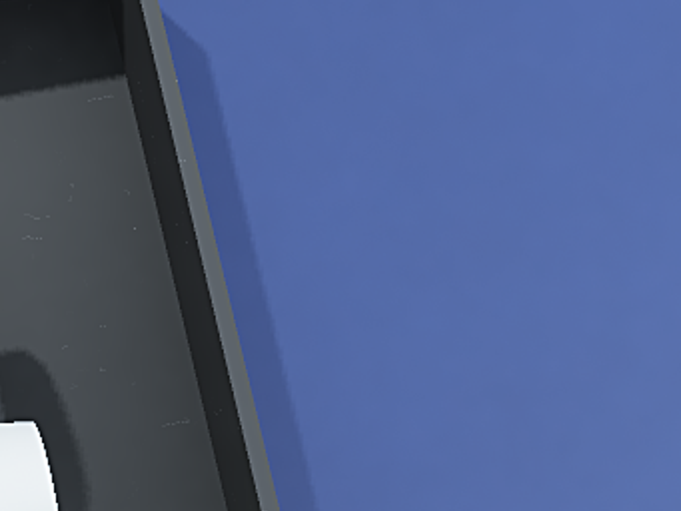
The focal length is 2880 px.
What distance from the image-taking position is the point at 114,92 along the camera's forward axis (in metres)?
1.17

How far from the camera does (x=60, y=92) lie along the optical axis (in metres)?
1.17

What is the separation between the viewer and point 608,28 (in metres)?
1.22

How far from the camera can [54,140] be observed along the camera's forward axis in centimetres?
116.1

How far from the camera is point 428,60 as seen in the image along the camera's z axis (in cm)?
120.1

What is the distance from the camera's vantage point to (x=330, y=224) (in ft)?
3.85

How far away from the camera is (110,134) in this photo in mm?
1166

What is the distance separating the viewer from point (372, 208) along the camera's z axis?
3.863ft
